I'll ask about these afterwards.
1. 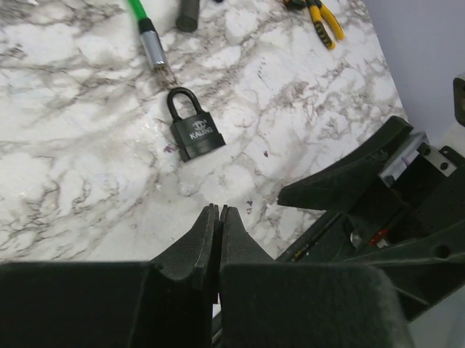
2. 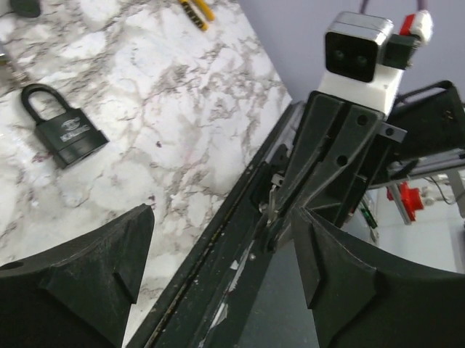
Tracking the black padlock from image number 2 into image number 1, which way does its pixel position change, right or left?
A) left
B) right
B) right
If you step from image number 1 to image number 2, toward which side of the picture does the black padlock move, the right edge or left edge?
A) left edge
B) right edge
A) left edge
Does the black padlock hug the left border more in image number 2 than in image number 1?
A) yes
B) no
A) yes
